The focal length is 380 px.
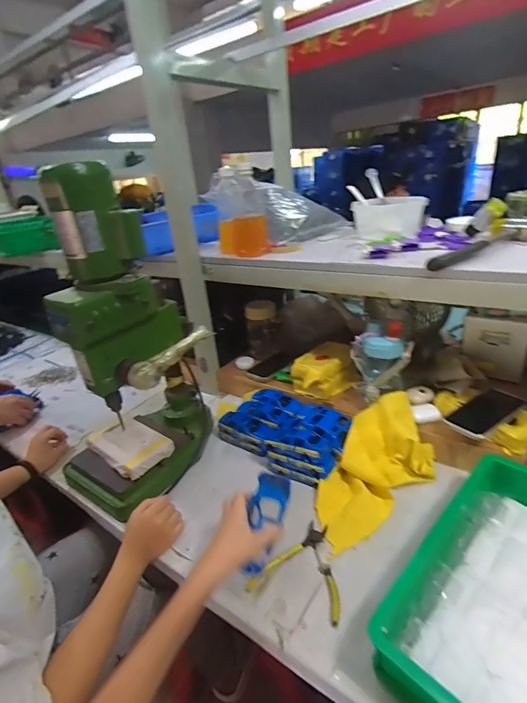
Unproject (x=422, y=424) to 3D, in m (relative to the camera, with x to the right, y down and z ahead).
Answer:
(0.310, 0.143, 0.741)

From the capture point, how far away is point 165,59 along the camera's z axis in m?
0.800

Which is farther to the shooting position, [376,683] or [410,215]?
[410,215]

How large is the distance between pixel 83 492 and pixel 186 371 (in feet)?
1.049

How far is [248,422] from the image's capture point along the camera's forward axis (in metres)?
0.818

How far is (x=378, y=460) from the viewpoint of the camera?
710 mm

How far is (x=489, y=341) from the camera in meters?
0.827

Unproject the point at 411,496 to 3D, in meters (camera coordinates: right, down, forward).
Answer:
(0.257, 0.252, 0.659)

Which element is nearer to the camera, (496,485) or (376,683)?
(376,683)

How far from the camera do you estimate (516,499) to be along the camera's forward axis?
0.586 m

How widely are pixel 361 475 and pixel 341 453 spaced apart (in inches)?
2.04

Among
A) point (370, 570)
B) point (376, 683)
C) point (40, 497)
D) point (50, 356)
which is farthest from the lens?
point (40, 497)

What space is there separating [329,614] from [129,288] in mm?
576

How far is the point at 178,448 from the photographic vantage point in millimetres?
778

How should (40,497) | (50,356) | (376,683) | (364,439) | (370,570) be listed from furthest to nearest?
(40,497) > (50,356) > (364,439) > (370,570) > (376,683)

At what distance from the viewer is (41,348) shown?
1.516m

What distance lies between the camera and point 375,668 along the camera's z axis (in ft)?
1.430

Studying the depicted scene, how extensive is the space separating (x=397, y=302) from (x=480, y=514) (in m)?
0.486

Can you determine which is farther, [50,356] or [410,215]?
[50,356]

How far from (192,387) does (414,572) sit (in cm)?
57.1

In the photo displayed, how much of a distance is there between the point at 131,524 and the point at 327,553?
0.313 meters

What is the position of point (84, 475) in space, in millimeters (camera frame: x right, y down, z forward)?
(-357, 248, 757)

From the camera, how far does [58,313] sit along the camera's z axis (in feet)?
2.015
